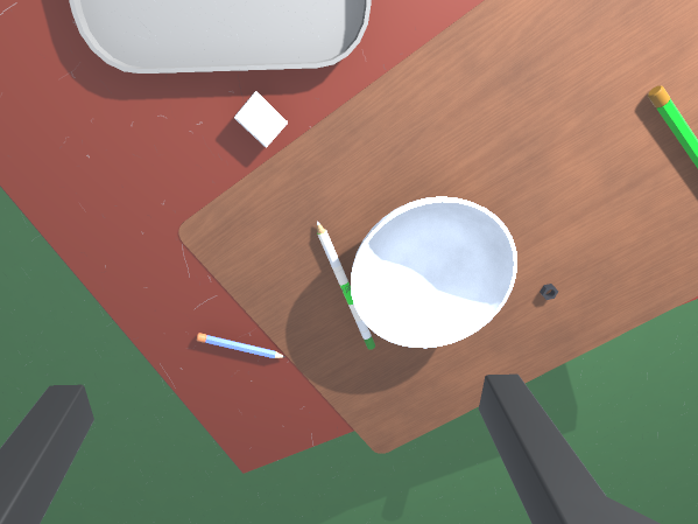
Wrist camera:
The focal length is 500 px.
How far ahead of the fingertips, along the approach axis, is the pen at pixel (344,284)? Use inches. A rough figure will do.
12 in.

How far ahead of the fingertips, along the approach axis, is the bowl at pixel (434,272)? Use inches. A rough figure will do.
13 in.

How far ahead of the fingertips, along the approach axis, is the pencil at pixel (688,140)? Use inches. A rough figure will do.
12 in.

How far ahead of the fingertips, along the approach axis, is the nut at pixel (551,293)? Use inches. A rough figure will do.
13 in.

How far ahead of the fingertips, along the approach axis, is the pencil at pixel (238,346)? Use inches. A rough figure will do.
12 in.

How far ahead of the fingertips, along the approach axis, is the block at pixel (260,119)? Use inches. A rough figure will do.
12 in.

